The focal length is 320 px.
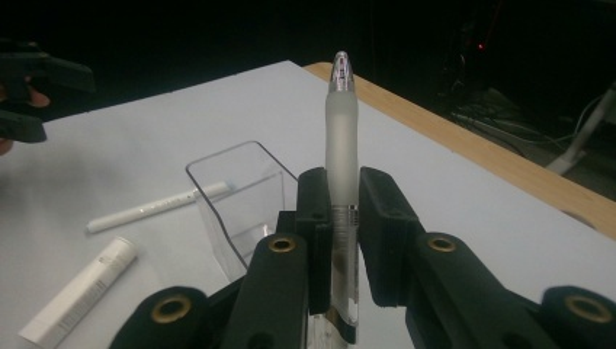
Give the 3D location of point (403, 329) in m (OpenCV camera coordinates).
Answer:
(0.074, 0.121, 0.245)

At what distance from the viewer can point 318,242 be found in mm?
74

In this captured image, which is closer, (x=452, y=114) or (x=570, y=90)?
(x=570, y=90)

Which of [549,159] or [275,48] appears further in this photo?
[549,159]

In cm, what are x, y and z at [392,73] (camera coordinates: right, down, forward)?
(42.6, -50.6, 158.3)

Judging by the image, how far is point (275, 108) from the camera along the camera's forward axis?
51.3 cm

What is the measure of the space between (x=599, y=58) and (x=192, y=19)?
158.8 centimetres

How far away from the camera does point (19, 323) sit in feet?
0.801

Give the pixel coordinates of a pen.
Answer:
[342, 124]

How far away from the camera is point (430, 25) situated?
140.3 cm

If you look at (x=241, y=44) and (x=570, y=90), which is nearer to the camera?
(x=241, y=44)

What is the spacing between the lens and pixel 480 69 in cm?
194.2

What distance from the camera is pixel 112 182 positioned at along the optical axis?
0.370 meters

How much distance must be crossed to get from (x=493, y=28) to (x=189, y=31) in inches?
67.24

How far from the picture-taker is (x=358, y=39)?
1.500 meters

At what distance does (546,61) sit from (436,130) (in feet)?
4.758

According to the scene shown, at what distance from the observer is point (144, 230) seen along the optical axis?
31.6 centimetres

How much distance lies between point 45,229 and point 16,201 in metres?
0.067
